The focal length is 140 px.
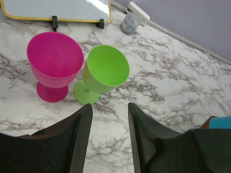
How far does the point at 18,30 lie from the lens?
1.209 ft

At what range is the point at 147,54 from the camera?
546 millimetres

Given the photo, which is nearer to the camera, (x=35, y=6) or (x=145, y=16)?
(x=35, y=6)

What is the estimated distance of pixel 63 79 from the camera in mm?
219

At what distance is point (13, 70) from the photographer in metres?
0.33

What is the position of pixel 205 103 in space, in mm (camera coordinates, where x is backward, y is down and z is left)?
(-606, 64, -383)

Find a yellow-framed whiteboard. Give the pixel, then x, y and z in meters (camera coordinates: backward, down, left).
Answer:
(54, 7), at (-0.385, -0.223, 0.171)

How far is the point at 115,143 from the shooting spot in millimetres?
382

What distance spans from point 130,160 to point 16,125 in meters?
0.29

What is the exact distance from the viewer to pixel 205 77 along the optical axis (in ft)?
2.20

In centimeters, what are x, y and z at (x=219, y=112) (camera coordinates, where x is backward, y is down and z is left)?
(-62.7, 10.9, -46.0)

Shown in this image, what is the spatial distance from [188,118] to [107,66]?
40.1 cm

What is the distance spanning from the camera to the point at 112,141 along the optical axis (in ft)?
1.25

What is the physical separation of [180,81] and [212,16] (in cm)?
30.9

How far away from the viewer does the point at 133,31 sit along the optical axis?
0.52 meters

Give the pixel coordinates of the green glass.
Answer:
[105,70]

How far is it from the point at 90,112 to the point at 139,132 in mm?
64

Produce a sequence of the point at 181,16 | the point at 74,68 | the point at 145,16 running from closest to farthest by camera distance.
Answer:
the point at 74,68
the point at 145,16
the point at 181,16

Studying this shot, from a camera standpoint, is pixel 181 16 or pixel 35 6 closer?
pixel 35 6
